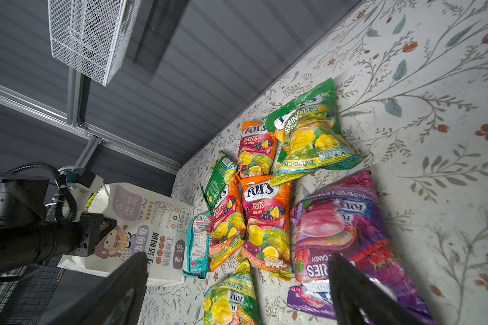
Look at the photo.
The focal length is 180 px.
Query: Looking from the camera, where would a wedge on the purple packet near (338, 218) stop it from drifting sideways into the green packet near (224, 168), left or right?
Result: Left
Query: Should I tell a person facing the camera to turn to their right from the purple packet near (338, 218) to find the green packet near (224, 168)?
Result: Yes
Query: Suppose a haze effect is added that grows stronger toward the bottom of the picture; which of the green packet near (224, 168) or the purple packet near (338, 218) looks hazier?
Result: The purple packet
